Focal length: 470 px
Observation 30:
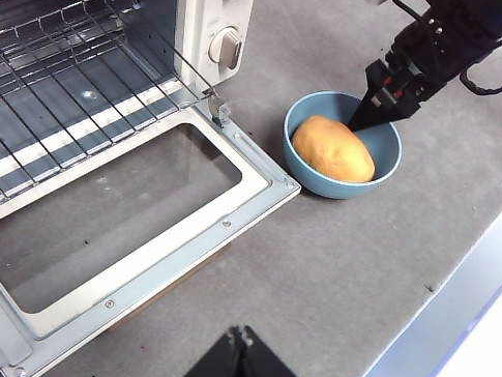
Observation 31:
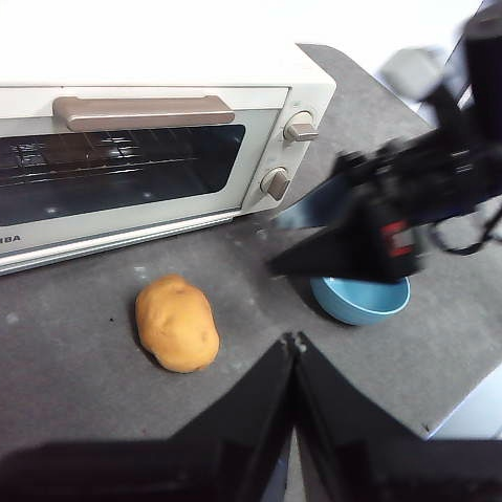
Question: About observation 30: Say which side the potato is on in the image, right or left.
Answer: Right.

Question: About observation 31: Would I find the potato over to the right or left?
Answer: Left.

